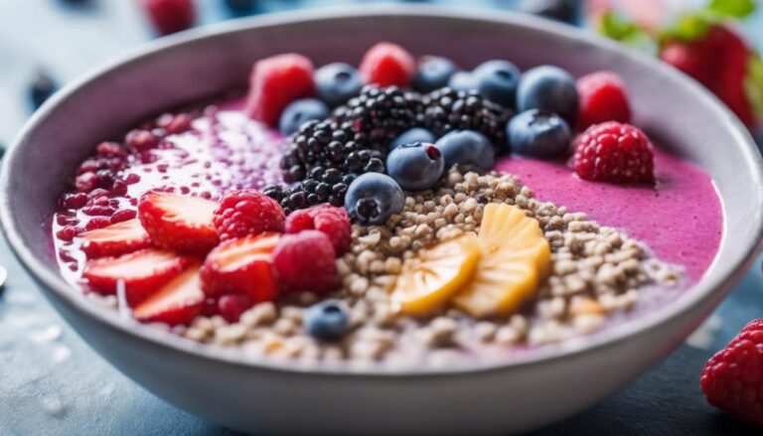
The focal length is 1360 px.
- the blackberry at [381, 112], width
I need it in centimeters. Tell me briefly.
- Somewhere near 1.6 centimetres.
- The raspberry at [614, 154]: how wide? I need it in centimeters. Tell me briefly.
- Around 1.6 centimetres, I'd say.
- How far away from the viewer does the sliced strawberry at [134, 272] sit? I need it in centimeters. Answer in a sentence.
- I'd estimate 33.4 centimetres.
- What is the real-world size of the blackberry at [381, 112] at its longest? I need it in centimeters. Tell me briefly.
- 2.5 centimetres.
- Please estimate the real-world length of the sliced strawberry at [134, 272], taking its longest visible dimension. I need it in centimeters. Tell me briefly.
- Looks like 2.5 centimetres.
